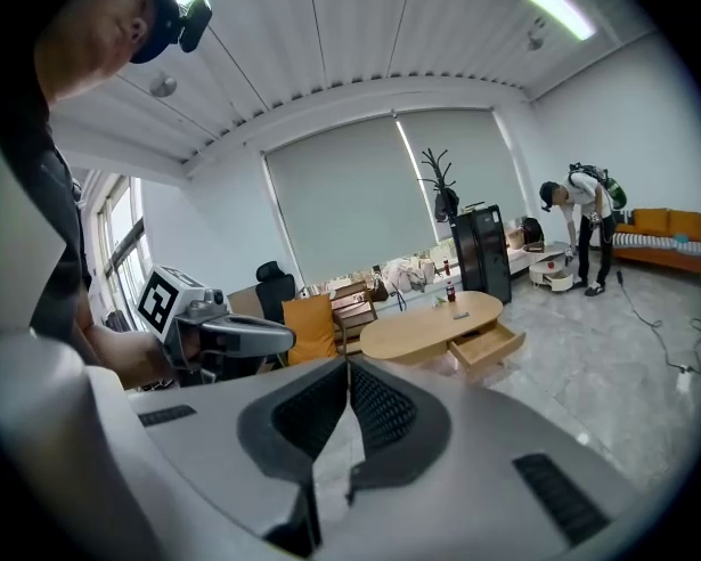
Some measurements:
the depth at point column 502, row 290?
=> I'd estimate 1.47 meters.
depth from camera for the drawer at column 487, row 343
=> Around 0.81 meters.
